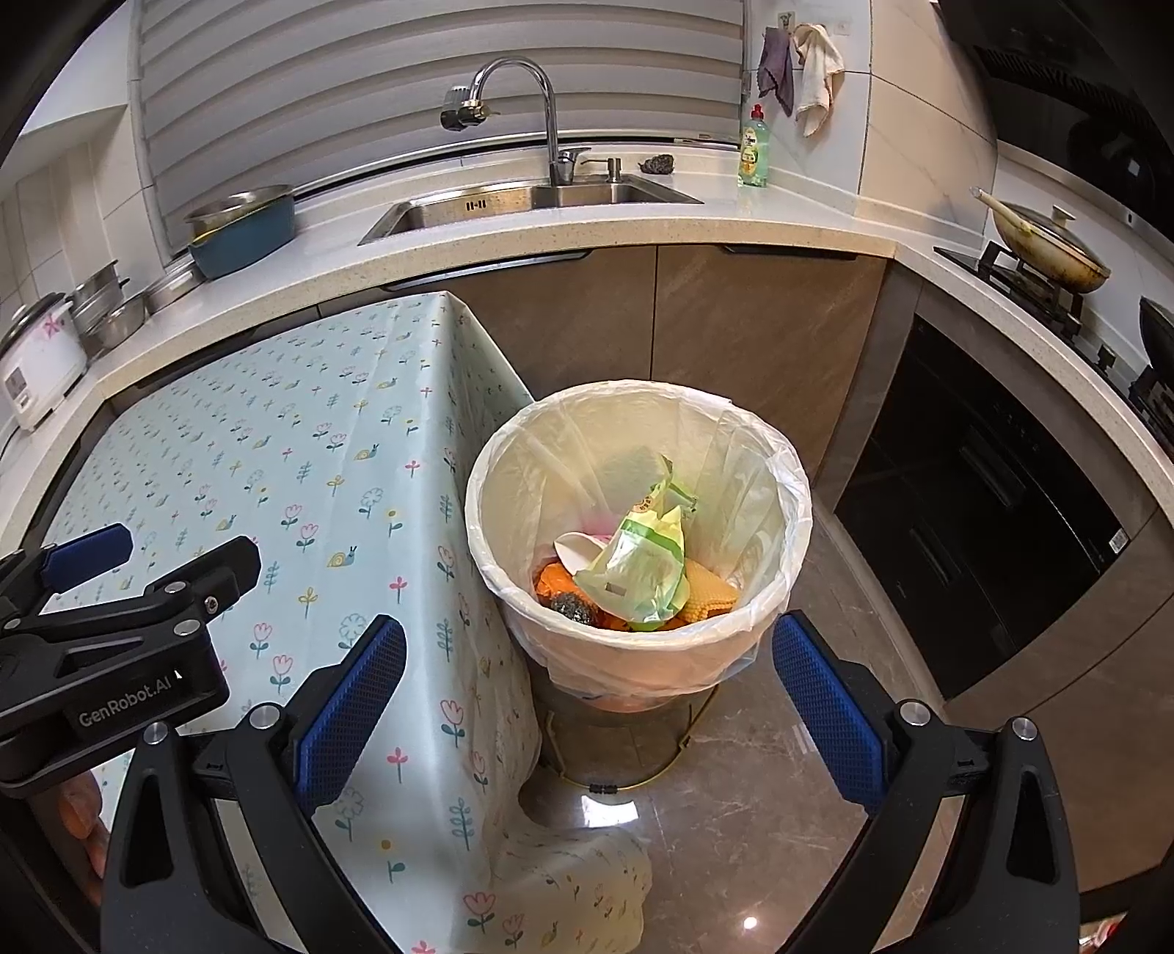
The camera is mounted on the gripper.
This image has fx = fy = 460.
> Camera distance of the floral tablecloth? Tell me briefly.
The floral tablecloth is at a depth of 0.324 m.
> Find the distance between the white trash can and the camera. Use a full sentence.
The distance between the camera and the white trash can comes out to 0.430 m.
